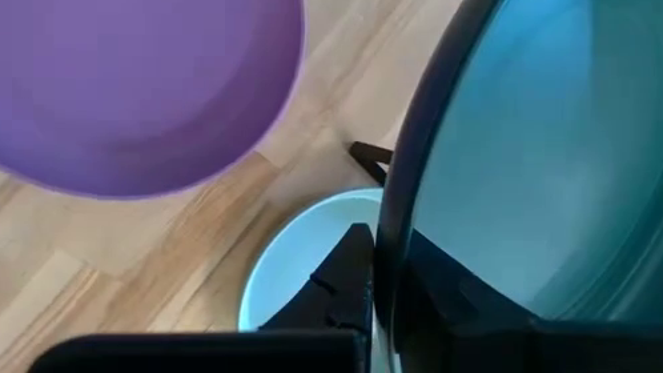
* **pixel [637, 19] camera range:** 133 mm.
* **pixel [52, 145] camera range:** 240 mm.
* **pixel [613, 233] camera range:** 185 mm.
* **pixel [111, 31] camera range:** 240 mm.
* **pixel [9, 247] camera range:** 245 mm.
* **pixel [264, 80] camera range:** 274 mm.
